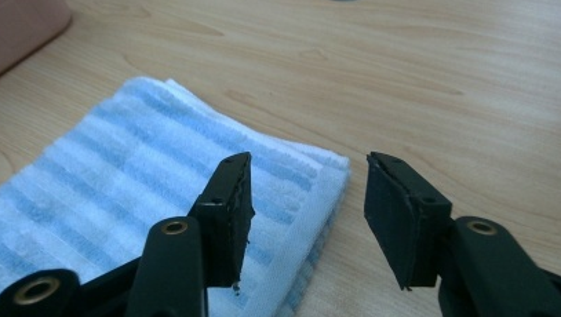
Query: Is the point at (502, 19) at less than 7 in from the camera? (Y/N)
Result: N
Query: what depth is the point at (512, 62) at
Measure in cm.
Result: About 20.3 cm
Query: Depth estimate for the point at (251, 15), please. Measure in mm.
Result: About 244 mm
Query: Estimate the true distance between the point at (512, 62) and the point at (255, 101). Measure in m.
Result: About 0.179 m
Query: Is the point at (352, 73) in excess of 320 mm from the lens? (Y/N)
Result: N
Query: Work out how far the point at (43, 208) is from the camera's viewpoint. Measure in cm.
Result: About 13.2 cm
